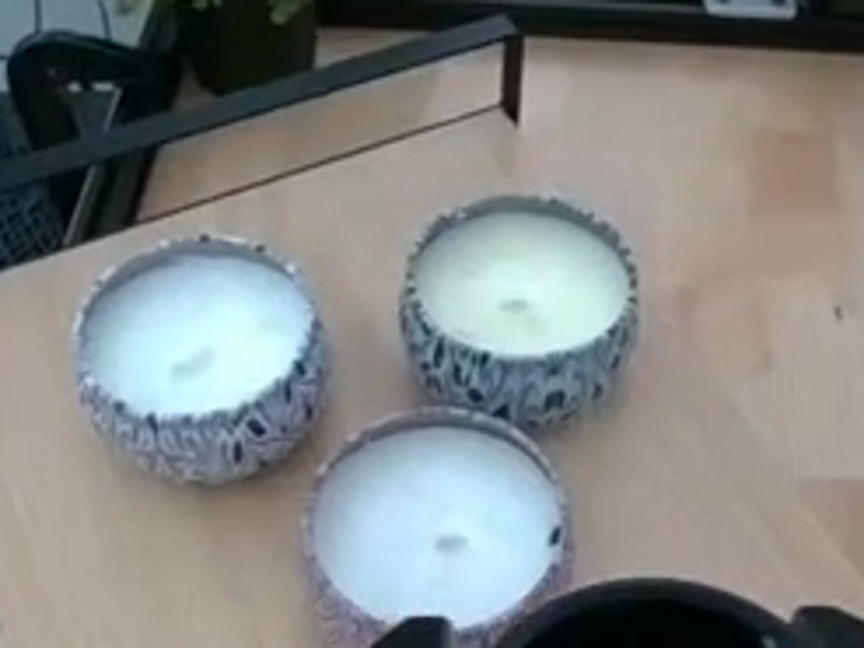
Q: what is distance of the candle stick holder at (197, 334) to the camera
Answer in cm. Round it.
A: roughly 28 cm
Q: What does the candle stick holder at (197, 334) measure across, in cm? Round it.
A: roughly 6 cm
